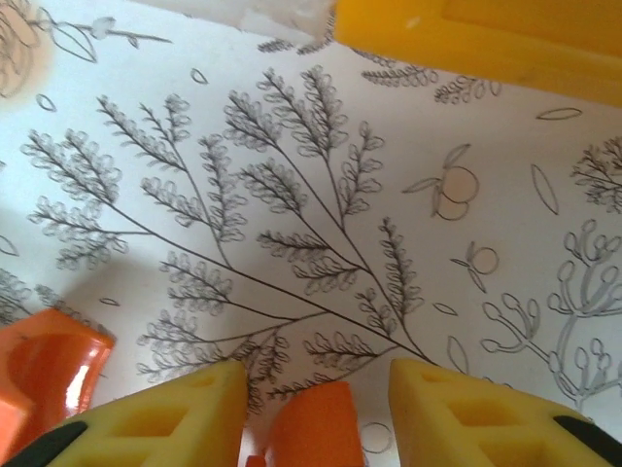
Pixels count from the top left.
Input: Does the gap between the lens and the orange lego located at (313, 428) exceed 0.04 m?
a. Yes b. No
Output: a
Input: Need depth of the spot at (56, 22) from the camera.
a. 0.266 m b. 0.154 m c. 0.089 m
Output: c
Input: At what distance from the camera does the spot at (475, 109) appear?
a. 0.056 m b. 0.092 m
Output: b
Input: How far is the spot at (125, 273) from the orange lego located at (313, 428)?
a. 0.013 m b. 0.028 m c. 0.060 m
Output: c
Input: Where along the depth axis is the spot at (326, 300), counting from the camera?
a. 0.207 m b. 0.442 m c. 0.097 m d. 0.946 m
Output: c
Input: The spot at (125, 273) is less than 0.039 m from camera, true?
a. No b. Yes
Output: a
